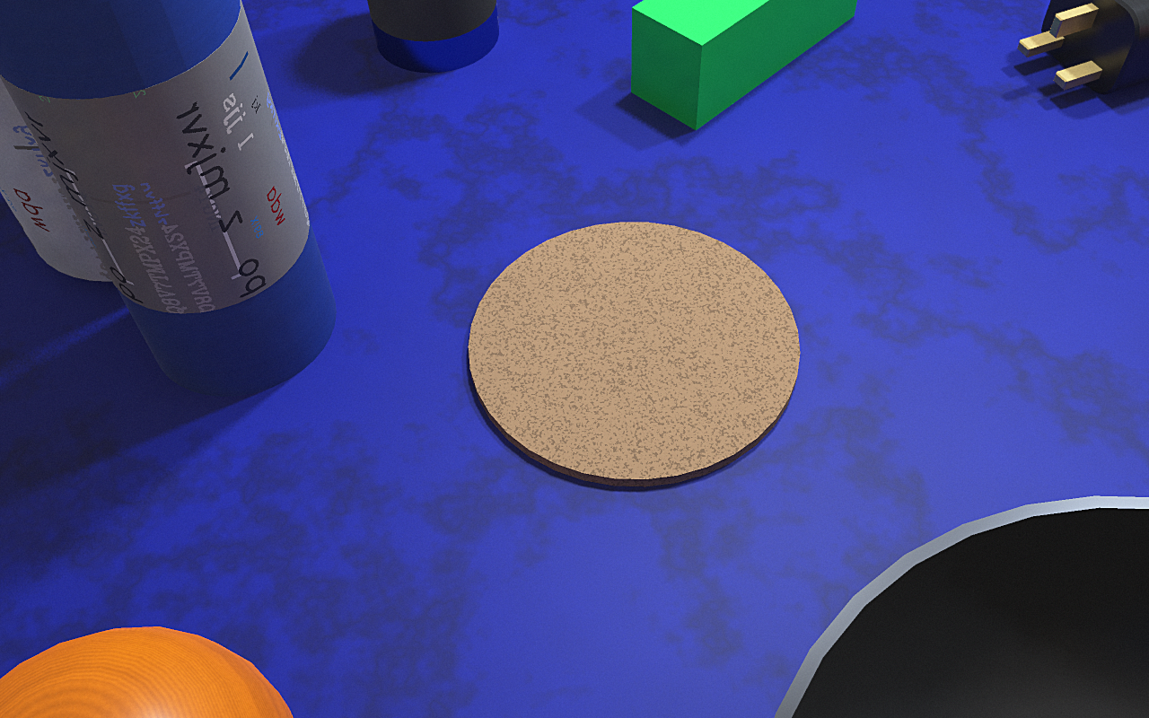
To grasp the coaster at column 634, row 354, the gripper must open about 103 mm.
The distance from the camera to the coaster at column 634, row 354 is 335 mm.
